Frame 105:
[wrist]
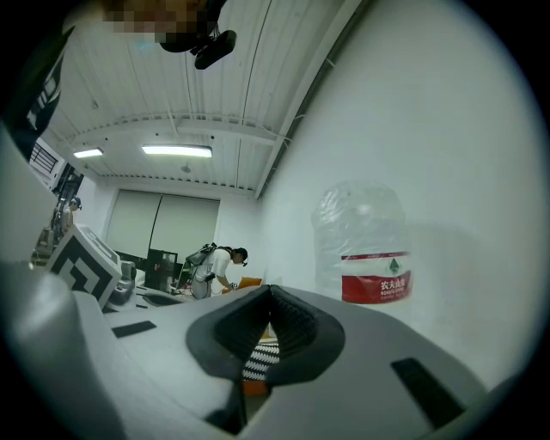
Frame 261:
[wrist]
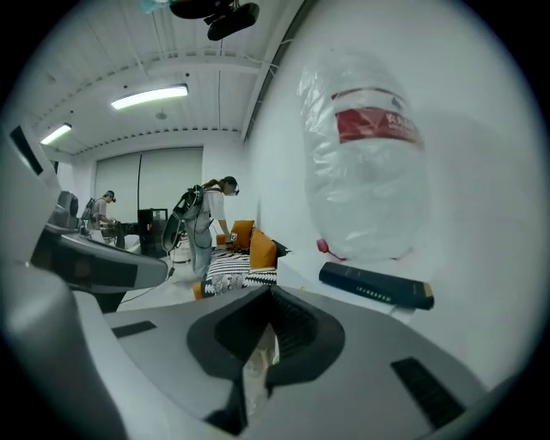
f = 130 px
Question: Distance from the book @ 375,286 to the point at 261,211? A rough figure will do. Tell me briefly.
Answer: Just about 5ft.

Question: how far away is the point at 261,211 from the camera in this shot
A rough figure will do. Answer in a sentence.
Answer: I'd estimate 6ft.

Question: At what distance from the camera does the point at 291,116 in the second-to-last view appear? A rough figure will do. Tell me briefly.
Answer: 4ft, roughly.

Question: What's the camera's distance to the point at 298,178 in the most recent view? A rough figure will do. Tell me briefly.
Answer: Estimated at 3ft.

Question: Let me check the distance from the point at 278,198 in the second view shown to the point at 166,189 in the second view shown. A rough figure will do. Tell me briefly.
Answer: roughly 10ft

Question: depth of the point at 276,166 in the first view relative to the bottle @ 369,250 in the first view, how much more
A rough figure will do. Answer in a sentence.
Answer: The point at 276,166 in the first view is farther by 7ft.

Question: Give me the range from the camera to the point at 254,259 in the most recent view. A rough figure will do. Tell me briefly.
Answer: Approximately 4ft.

